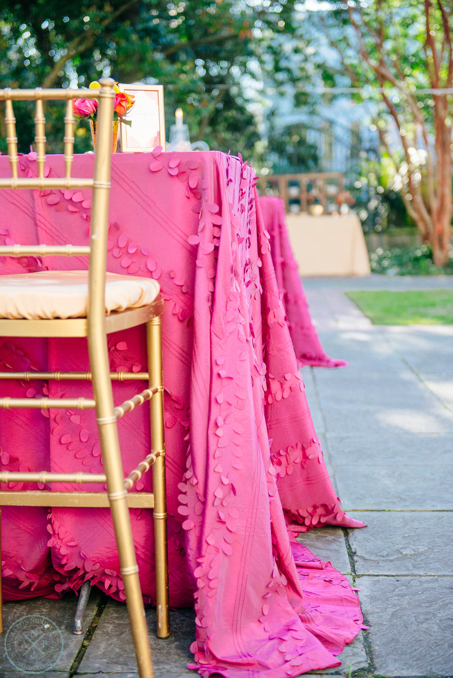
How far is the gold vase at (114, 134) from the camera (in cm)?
148.6
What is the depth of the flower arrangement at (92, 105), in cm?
147.9
